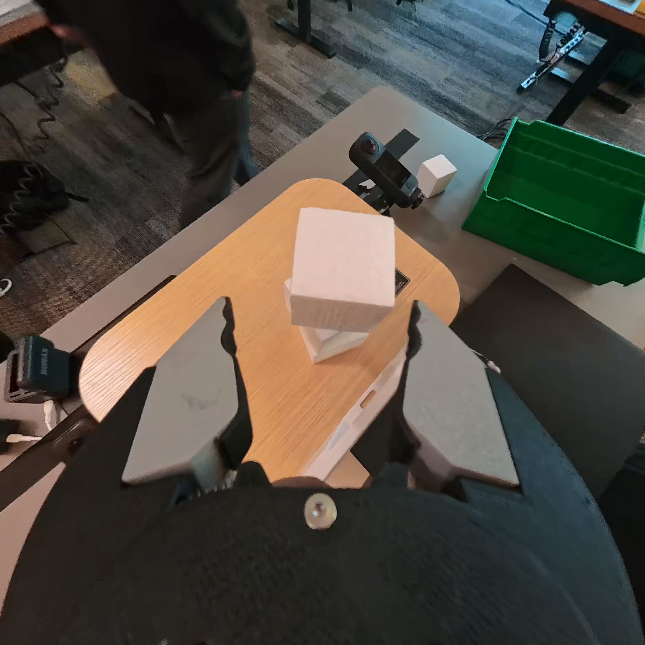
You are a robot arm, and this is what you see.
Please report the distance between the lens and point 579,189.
About 0.55 m.
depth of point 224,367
Around 0.09 m.
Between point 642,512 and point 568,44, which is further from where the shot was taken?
Point 568,44, it's more distant.
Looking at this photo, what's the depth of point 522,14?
About 2.20 m from the camera.
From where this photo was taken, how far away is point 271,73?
About 1.90 m.
